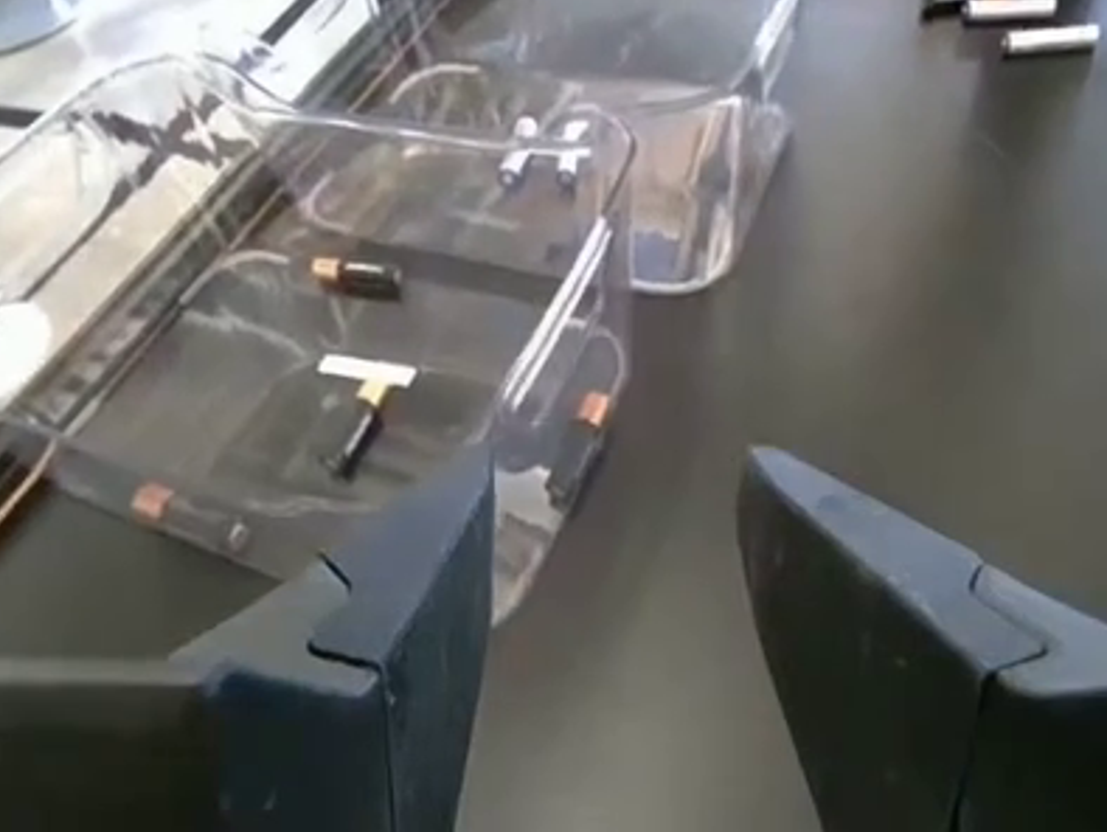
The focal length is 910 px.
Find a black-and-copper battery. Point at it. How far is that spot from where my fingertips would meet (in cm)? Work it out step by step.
Where the fingertips would meet: at (620, 493), depth ≈ 11.0 cm
Black-and-copper battery: at (580, 442), depth ≈ 33.5 cm
Ahead = object depth - fingertip depth = 33.5 - 11.0 = 22.5 cm
Right of the fingertips ≈ 0.6 cm
Down from the fingertips ≈ 2.1 cm
Total distance = √(ahead² + right² + down²) = √(22.5² + 0.6² + 2.1²) = 22.6 cm
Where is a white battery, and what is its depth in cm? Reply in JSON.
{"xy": [1018, 7], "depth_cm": 47.3}
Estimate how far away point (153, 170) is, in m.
0.429
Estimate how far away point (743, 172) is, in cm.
39.7
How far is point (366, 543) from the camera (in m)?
0.077
